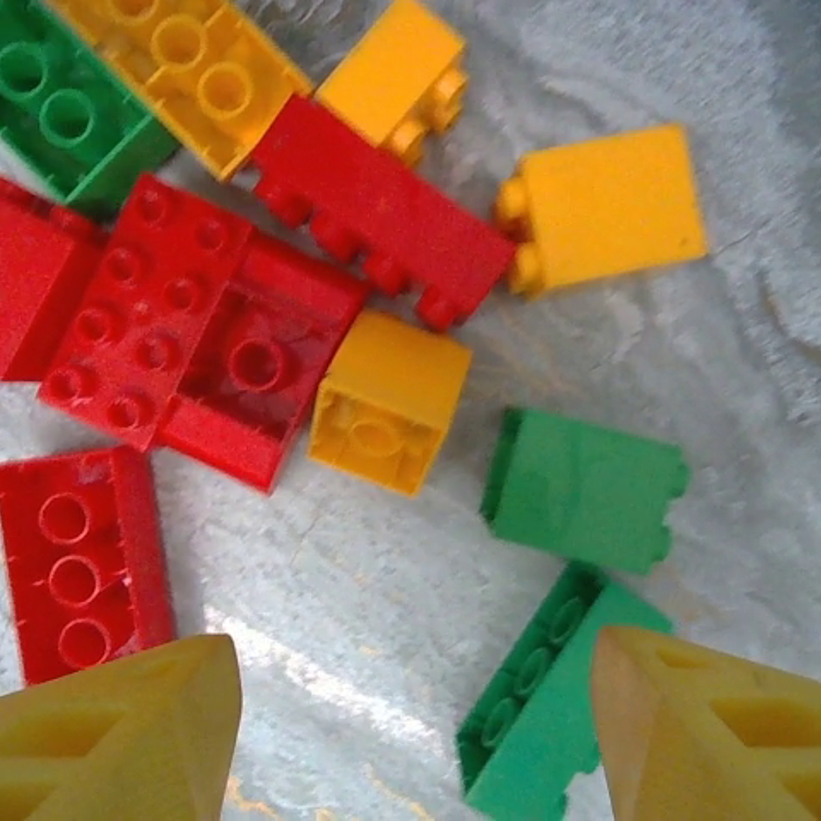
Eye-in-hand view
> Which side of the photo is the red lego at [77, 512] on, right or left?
Left.
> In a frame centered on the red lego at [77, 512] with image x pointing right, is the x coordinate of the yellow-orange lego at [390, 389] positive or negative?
Positive.
